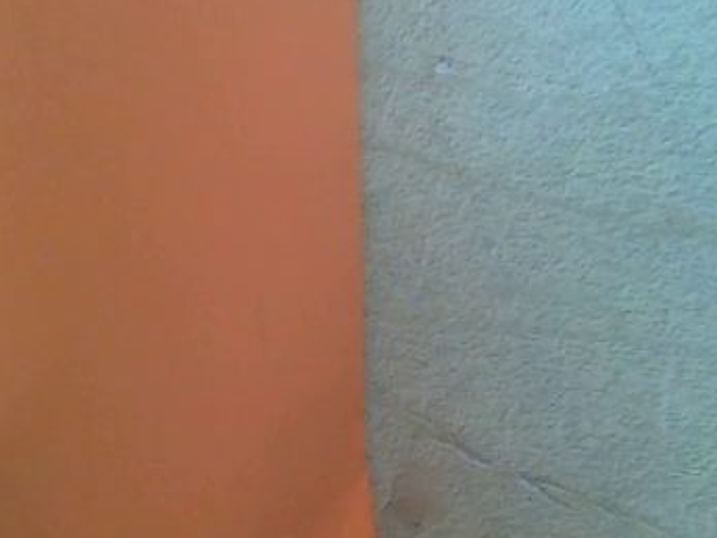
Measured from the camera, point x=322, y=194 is 96 mm away.
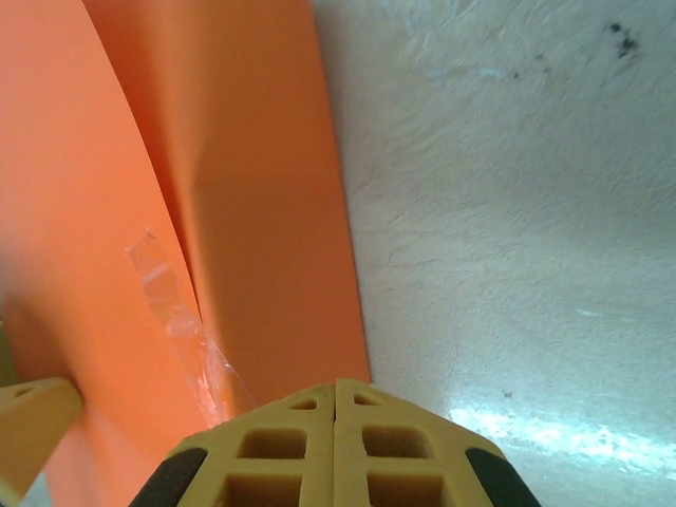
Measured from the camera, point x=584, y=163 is 112 mm away.
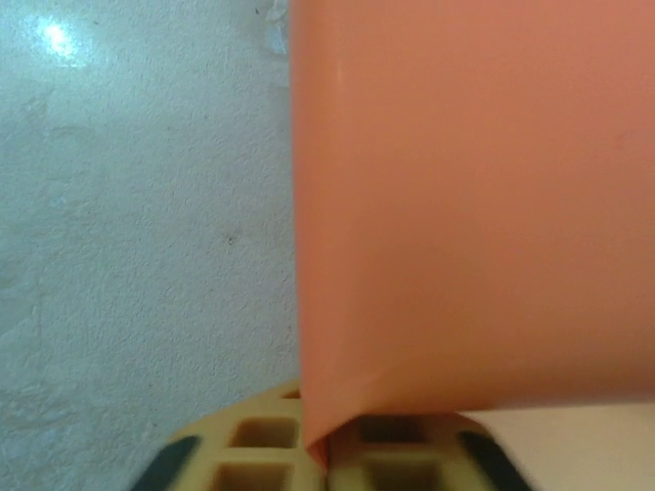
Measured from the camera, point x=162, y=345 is 118 mm away.
